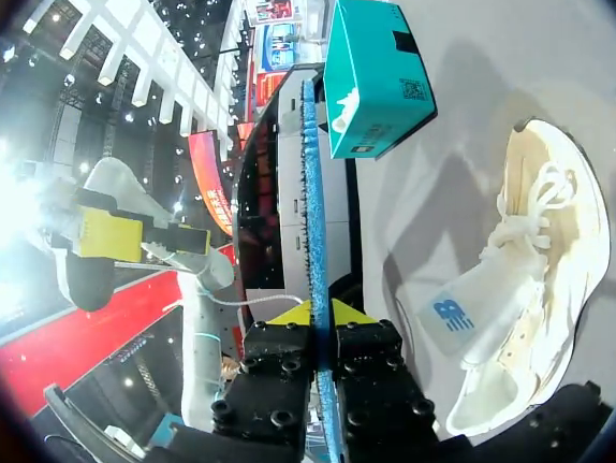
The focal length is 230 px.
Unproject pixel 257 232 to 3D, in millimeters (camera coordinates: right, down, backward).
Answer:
(-604, 15, -2649)

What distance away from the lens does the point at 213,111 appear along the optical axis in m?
6.265

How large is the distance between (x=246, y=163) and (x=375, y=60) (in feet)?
8.112

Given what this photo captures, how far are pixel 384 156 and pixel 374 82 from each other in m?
0.315

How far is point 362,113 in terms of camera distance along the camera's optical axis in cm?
33.4

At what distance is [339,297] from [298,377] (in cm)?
266.9

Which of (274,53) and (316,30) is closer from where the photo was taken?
(316,30)

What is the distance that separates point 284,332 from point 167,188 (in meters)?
6.780

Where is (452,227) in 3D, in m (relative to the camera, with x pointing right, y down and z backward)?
(0.232, -0.004, -0.313)

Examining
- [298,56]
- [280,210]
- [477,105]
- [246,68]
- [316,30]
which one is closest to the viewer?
[477,105]

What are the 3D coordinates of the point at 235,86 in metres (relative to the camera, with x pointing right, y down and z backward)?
(-2.501, -4.782, -6.208)

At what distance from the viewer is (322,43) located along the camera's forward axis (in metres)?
4.088

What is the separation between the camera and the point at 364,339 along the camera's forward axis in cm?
8.0

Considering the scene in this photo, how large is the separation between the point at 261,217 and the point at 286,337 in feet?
8.558

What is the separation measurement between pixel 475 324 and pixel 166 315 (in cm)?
650.9

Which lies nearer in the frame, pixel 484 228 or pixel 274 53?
pixel 484 228

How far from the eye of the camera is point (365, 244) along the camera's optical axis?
0.900m

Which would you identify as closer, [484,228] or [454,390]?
[484,228]

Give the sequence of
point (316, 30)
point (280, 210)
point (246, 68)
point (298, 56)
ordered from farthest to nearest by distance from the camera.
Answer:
point (246, 68) → point (298, 56) → point (316, 30) → point (280, 210)

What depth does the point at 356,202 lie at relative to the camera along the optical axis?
2.605m

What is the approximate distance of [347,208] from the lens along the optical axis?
101.13 inches

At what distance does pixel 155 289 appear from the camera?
4435 mm

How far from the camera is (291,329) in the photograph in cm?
9.1
